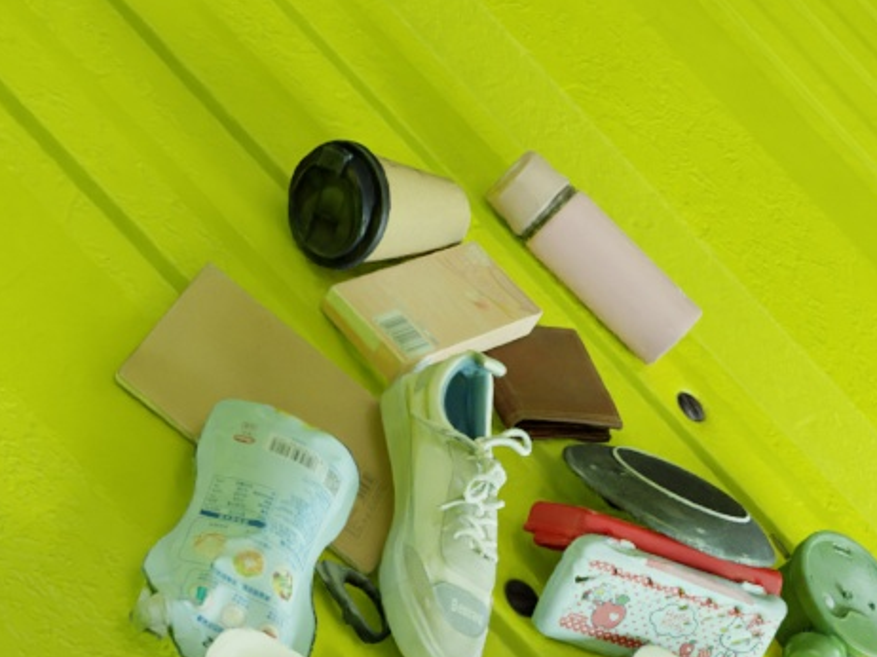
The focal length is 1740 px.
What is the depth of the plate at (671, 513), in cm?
129.3
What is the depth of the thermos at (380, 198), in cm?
128.9
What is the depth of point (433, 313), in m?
1.270
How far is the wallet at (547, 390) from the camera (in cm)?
133.8
